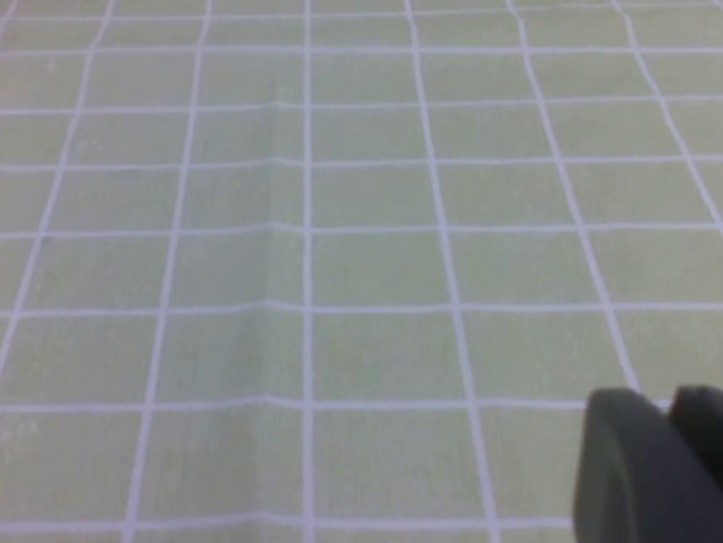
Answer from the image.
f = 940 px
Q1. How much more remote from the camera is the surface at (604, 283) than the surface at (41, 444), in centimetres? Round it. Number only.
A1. 5

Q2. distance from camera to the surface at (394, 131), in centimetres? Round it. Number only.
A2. 37

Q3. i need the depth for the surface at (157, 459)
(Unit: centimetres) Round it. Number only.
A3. 26

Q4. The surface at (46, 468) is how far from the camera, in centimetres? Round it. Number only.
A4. 25

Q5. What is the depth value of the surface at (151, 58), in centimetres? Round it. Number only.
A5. 41

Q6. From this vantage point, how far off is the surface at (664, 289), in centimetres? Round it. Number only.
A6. 31

